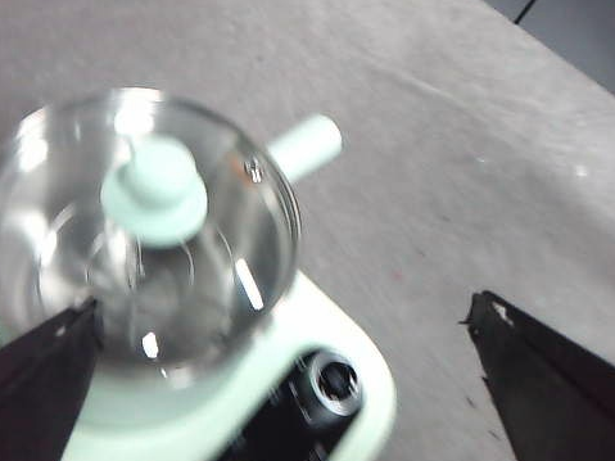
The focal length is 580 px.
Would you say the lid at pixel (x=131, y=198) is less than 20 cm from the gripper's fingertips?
yes
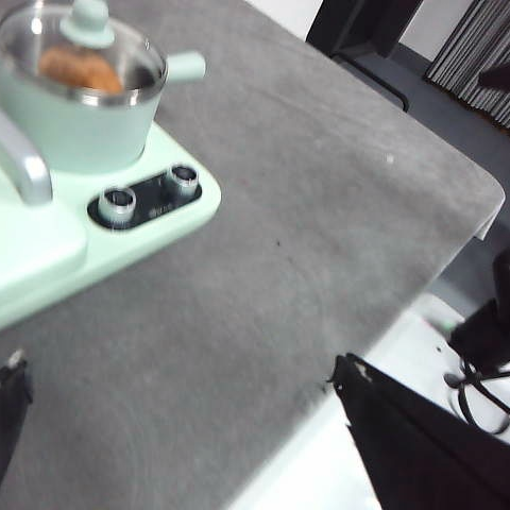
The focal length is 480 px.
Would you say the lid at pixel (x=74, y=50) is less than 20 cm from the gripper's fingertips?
no
